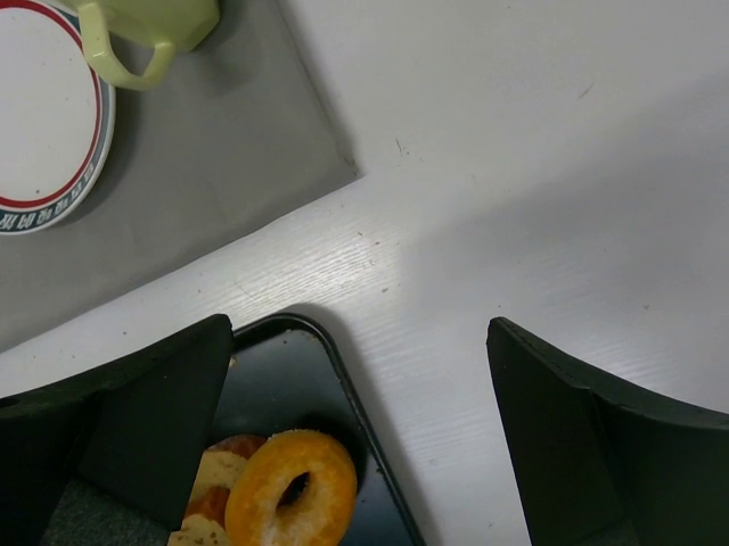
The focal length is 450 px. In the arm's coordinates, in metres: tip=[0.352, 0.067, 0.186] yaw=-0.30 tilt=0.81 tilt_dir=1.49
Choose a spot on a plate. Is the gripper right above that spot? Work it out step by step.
Plate: at (57, 107)
Spot straight below the gripper: (424, 277)
Offset right in the picture ≈ -0.282 m
Offset up in the picture ≈ 0.129 m
Picture right, in the arm's axes = (cos(yaw), sin(yaw)) = (cos(-0.30), sin(-0.30)) = (0.955, -0.296)
Picture up, in the arm's axes = (-sin(yaw), cos(yaw)) = (0.296, 0.955)
Move = offset right × picture right + offset up × picture up = -0.282 × (0.955, -0.296) + 0.129 × (0.296, 0.955) = (-0.231, 0.207) m
Target = tip + move = (0.352, 0.067) + (-0.231, 0.207) = (0.121, 0.274) m
Distance to move = √((-0.231)² + 0.207²) = 0.310 m
Lined up (within 0.02 m)? 0.310 ≥ 0.02, so no
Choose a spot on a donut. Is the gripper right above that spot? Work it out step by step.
Donut: at (317, 518)
Spot straight below the gripper: (424, 277)
Offset right in the picture ≈ -0.066 m
Offset up in the picture ≈ -0.163 m
Picture right, in the arm's axes = (cos(yaw), sin(yaw)) = (cos(-0.30), sin(-0.30)) = (0.955, -0.296)
Picture up, in the arm's axes = (-sin(yaw), cos(yaw)) = (0.296, 0.955)
Move = offset right × picture right + offset up × picture up = -0.066 × (0.955, -0.296) + (-0.163) × (0.296, 0.955) = (-0.111, -0.136) m
Target = tip + move = (0.352, 0.067) + (-0.111, -0.136) = (0.241, -0.069) m
Distance to move = √((-0.111)² + (-0.136)²) = 0.176 m
Lined up (within 0.02 m)? 0.176 ≥ 0.02, so no
